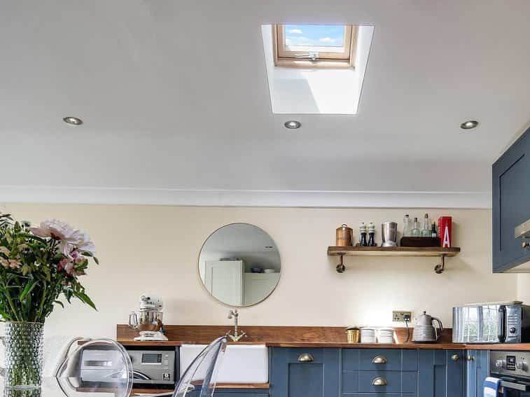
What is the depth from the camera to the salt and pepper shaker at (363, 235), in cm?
453.1
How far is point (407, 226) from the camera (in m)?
4.562
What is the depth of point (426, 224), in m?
4.562
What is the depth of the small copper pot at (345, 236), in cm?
449.2
